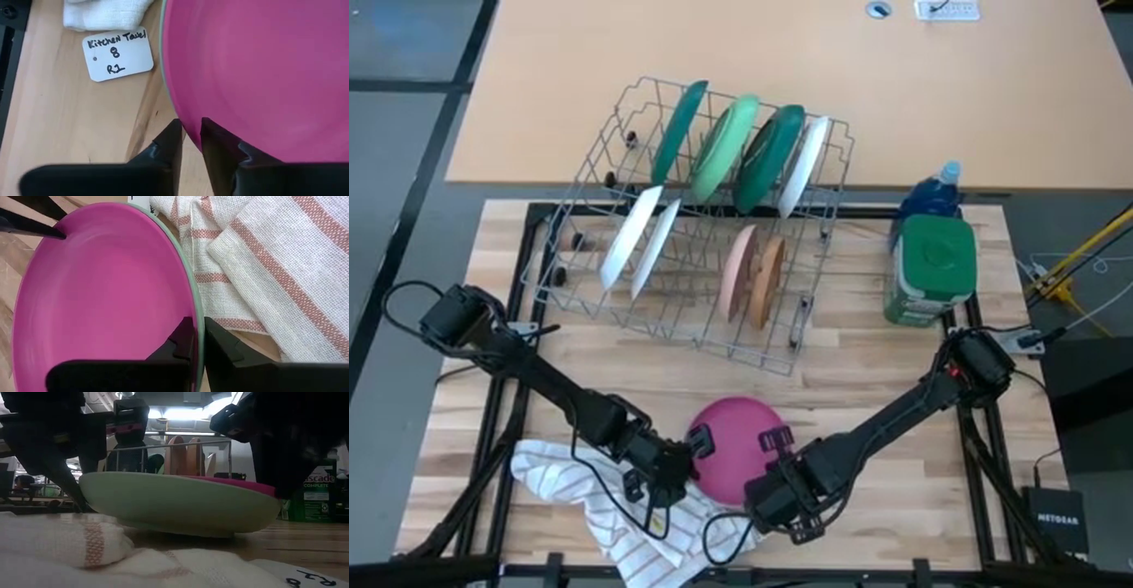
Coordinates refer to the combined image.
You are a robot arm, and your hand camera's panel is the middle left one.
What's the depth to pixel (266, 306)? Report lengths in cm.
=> It's 11.2 centimetres away.
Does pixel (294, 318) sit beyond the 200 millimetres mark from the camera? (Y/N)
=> N.
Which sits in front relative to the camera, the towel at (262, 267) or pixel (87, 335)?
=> Looks like the towel at (262, 267).
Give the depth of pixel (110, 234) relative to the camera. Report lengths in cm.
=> Estimated at 14.1 centimetres.
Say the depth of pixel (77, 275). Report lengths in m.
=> Around 0.164 metres.
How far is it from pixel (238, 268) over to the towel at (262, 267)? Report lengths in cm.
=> 1.5 centimetres
